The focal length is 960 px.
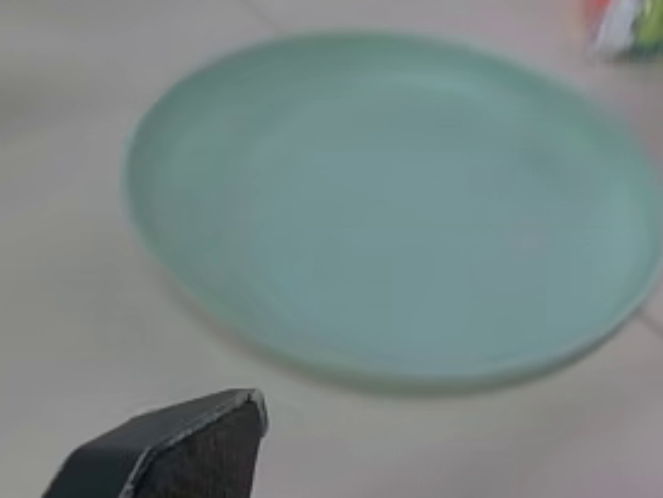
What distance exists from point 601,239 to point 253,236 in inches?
5.18

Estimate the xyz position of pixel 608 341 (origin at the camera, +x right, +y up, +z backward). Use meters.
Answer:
(0.101, -0.033, -0.339)

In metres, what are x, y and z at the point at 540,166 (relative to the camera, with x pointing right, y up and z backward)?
(0.087, 0.034, -0.401)

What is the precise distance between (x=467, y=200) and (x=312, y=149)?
0.07 m

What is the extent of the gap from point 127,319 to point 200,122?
4.33 inches

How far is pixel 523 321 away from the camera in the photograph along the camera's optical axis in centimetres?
33.0

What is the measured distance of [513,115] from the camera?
1.381 feet

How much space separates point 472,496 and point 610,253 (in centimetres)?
12.5

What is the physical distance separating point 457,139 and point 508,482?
17.6 centimetres

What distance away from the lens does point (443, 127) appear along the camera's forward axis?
0.42 meters

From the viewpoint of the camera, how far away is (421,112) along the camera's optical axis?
0.43 meters

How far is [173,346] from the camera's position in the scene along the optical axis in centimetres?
31.4

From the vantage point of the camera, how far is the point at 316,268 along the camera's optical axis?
0.35 metres

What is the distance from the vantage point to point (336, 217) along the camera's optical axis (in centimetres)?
37.6

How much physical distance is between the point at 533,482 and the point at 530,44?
284 millimetres

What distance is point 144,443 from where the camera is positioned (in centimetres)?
8.1

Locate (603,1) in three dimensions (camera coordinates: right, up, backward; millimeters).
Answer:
(132, 120, -470)

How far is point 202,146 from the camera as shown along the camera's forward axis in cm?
39.7
